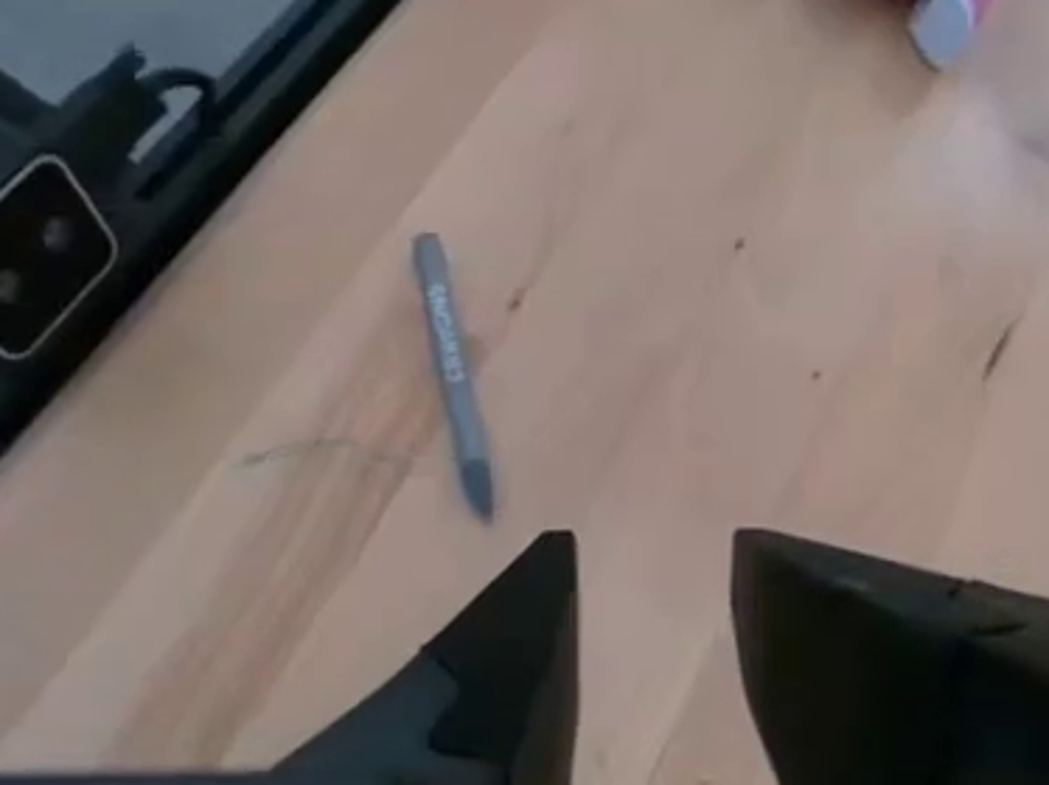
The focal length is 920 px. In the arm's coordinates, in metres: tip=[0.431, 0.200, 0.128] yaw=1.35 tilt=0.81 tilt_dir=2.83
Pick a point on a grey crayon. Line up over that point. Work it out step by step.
Grey crayon: pixel (430, 253)
Where the gripper would land: (577, 725)
Error right in the image ≈ -0.046 m
Error up in the image ≈ 0.134 m
Image right, in the arm's axes = (cos(yaw), sin(yaw)) = (cos(1.35), sin(1.35)) = (0.219, 0.976)
Image up, in the arm's axes = (-sin(yaw), cos(yaw)) = (-0.976, 0.219)
Move = error right × image right + error up × image up = -0.046 × (0.219, 0.976) + 0.134 × (-0.976, 0.219) = (-0.141, -0.016) m
New position = tip + move = (0.431, 0.200) + (-0.141, -0.016) = (0.290, 0.184) m
Distance to move = √((-0.141)² + (-0.016)²) = 0.142 m
Lined up to begin with (within 0.02 m)? 0.142 ≥ 0.02, so no
